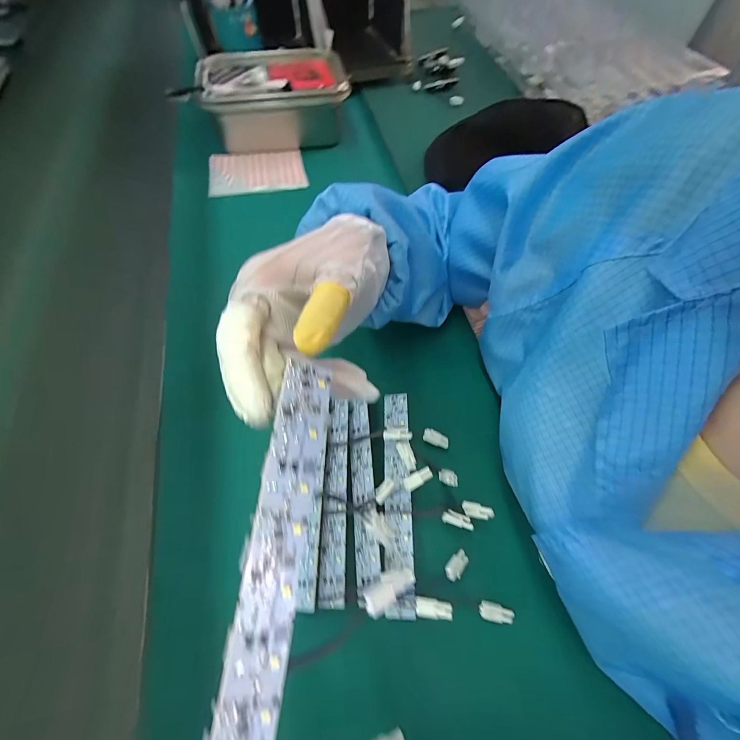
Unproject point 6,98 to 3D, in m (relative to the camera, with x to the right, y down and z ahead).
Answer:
(-0.794, -0.593, 0.760)

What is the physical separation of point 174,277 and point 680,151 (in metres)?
0.860

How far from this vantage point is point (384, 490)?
28.2 centimetres

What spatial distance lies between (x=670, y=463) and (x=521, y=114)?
1.843ft

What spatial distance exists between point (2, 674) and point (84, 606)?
7.5 cm

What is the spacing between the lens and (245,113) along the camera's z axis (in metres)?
0.533

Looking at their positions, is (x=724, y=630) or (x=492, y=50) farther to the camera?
(x=492, y=50)

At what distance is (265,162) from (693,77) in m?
0.810

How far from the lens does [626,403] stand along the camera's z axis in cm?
18.4

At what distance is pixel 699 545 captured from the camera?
0.477ft

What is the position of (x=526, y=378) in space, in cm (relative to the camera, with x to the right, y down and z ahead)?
(11.5, 0.6, 25.7)

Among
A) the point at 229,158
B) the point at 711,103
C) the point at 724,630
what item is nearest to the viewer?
the point at 724,630

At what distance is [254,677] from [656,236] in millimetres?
290

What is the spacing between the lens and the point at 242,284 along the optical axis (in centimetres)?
17.5

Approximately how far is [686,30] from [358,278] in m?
1.860

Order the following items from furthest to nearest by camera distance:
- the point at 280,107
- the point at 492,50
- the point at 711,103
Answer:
the point at 492,50 → the point at 280,107 → the point at 711,103

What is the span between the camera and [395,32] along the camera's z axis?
88.3cm

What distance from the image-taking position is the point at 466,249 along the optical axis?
340 millimetres

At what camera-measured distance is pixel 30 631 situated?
386mm

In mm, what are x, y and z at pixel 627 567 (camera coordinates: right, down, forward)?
(141, 108, 190)

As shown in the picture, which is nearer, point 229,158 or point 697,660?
point 697,660

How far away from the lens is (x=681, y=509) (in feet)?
0.605

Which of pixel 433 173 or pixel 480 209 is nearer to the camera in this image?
pixel 480 209
